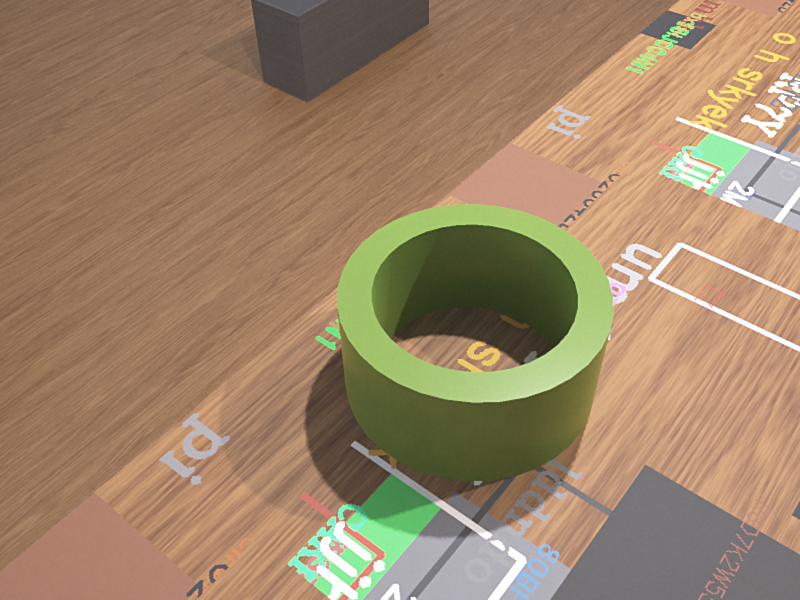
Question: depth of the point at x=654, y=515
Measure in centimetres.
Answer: 29.9 cm

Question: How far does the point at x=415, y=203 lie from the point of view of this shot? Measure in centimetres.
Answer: 177.9 cm

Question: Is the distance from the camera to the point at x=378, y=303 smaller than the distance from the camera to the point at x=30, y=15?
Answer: Yep

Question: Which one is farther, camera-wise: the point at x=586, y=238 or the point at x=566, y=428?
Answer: The point at x=586, y=238

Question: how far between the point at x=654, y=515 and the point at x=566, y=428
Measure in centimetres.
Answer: 4.3 cm

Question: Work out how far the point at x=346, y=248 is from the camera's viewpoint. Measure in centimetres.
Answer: 168.5 cm

